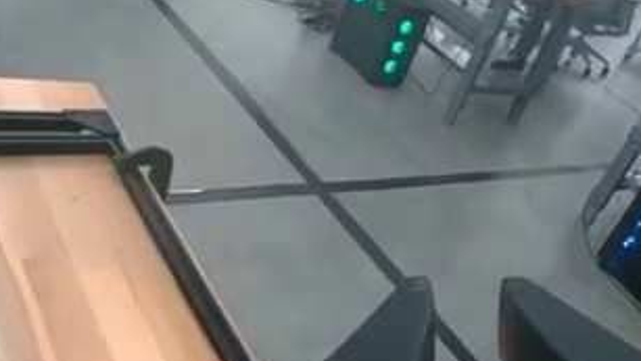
Of the spot at x=437, y=193 and the spot at x=249, y=5, which is a longer way from the camera? Answer in a sentence.
=> Of the spot at x=437, y=193 and the spot at x=249, y=5, the one with the larger depth is the spot at x=249, y=5.
nearer the camera? the spot at x=136, y=92 or the spot at x=333, y=13
Answer in a sentence.
=> Between the spot at x=333, y=13 and the spot at x=136, y=92, the nearer to the camera turns out to be the spot at x=136, y=92.
More than 2 m between the camera and the spot at x=170, y=36?
=> Yes.
Figure out whether the spot at x=579, y=261 or the spot at x=312, y=30 is nearer the camera. Answer in a sentence.
=> Of the spot at x=312, y=30 and the spot at x=579, y=261, the one in front from the camera's view is the spot at x=579, y=261.
